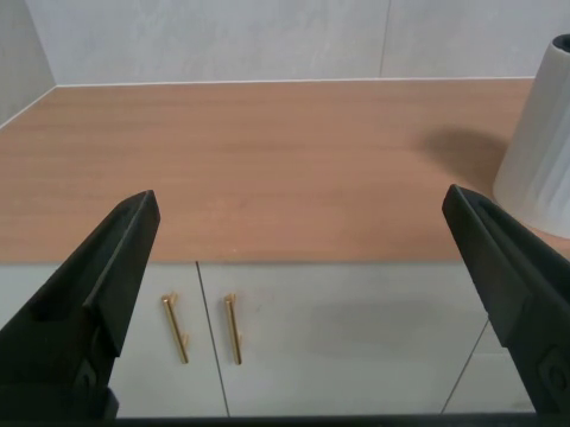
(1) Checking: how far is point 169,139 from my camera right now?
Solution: 688mm
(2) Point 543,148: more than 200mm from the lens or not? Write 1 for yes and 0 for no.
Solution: 1
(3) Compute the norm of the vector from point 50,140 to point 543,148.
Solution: 765mm
